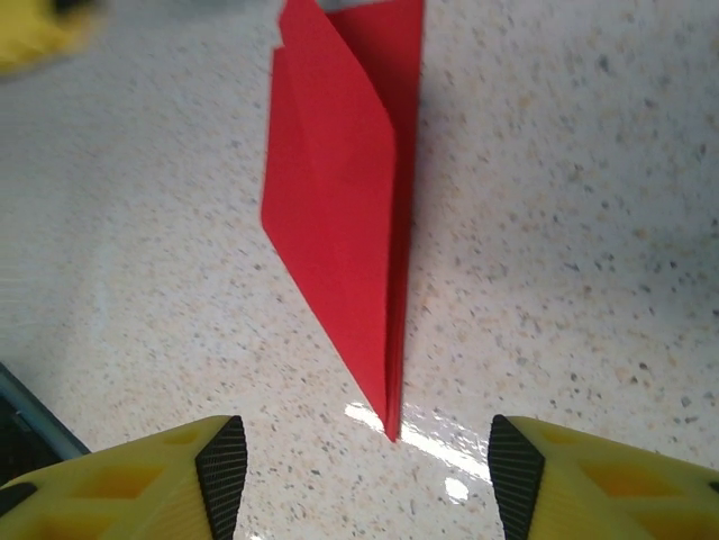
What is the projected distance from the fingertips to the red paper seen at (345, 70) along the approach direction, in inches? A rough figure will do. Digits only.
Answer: 5
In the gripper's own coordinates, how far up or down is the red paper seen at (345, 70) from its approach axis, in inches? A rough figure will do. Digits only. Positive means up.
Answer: 3
